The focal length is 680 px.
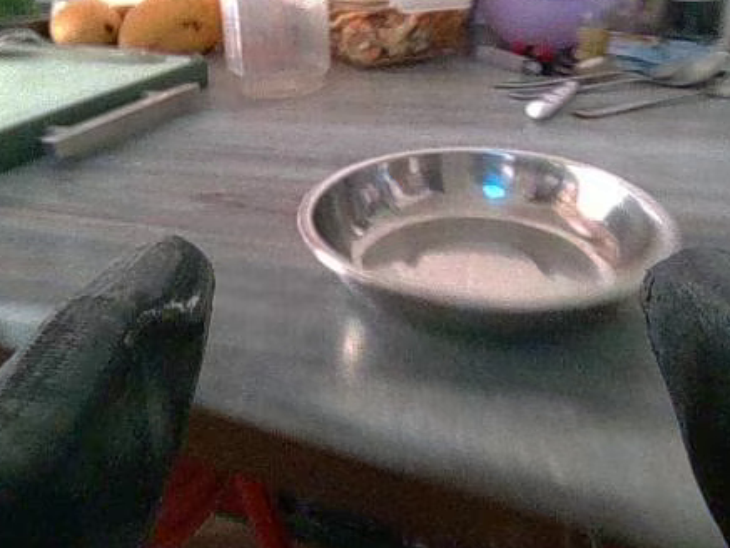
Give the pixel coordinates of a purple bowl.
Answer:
[552,5]

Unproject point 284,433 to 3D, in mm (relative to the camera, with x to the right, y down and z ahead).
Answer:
(-23, 45, 198)

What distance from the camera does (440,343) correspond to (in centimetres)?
21.5

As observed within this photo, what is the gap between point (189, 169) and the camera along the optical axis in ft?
1.15

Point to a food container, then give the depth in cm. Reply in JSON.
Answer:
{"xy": [400, 9], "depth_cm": 53.6}

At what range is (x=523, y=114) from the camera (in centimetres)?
43.0

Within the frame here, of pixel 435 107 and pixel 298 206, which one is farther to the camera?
pixel 435 107

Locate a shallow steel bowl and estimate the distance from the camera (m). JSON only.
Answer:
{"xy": [490, 229], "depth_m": 0.273}

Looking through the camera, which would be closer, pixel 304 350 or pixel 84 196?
pixel 304 350

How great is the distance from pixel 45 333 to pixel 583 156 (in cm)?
32.4

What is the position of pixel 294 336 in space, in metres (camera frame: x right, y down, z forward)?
(-0.023, 0.020, 0.221)

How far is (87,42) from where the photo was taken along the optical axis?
584 millimetres

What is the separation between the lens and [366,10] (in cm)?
53.6

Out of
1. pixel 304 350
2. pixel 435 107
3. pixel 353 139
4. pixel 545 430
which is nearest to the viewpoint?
pixel 545 430

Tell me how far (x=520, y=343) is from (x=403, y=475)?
0.188ft

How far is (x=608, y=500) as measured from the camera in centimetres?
17.0

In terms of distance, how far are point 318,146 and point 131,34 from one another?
0.30 m

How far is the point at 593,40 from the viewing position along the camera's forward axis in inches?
21.00

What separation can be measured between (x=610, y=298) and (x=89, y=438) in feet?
0.56

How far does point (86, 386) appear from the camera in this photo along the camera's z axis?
0.06 m
